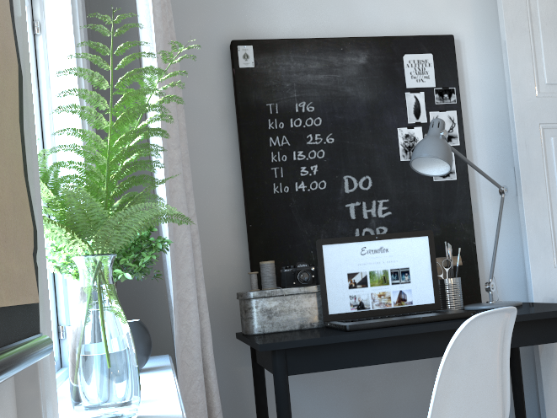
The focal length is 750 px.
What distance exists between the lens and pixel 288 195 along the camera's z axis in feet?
9.80

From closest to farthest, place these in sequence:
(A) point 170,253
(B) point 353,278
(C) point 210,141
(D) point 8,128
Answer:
(D) point 8,128, (A) point 170,253, (B) point 353,278, (C) point 210,141

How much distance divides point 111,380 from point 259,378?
1691mm

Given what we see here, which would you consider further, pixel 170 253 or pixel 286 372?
pixel 286 372

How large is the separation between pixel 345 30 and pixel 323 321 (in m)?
1.26

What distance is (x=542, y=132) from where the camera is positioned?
3093 millimetres

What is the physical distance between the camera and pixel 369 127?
10.1 ft

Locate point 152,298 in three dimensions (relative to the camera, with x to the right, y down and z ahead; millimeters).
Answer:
(-487, 349, 2916)

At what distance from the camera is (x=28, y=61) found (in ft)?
3.21

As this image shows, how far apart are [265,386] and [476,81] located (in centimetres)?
159

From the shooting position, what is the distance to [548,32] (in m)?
3.16

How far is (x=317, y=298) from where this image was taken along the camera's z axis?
8.68 feet

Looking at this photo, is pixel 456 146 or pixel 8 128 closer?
pixel 8 128

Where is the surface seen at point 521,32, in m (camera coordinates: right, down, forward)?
(1.01, -0.74, 3.11)

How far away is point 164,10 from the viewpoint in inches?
88.0

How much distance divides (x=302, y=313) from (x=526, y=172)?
1.15 meters

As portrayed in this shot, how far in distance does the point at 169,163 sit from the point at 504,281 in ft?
5.50

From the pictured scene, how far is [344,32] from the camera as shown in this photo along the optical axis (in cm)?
316

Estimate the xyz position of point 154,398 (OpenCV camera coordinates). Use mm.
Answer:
(-223, 340, 1341)

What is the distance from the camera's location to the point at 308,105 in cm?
304

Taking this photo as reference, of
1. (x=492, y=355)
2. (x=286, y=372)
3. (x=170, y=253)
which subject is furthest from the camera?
(x=286, y=372)

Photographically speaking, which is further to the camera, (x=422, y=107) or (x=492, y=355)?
(x=422, y=107)

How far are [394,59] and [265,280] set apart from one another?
1.11 m
